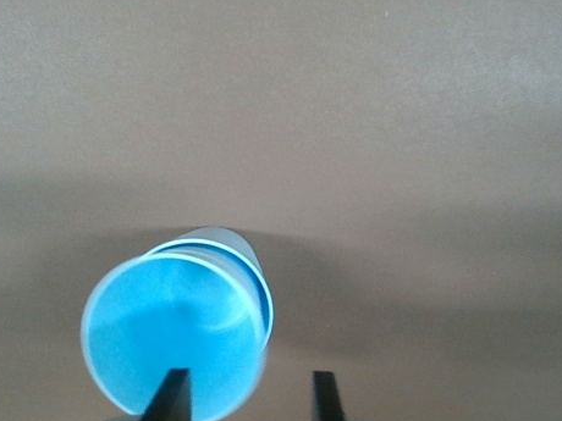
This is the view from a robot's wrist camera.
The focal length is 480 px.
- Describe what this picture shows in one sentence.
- Two blue cups, one nested in the other, are on a plain grey-brown surface, with two dark gripper tips at the bottom edge.
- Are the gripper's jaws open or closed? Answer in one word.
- Open
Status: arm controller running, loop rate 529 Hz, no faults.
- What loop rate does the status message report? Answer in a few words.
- 529 Hz
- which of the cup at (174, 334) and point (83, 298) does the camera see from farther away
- Point (83, 298)
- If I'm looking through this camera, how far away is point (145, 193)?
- Roughly 30.1 centimeters
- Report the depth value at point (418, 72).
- Roughly 29.1 centimeters
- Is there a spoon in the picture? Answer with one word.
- No
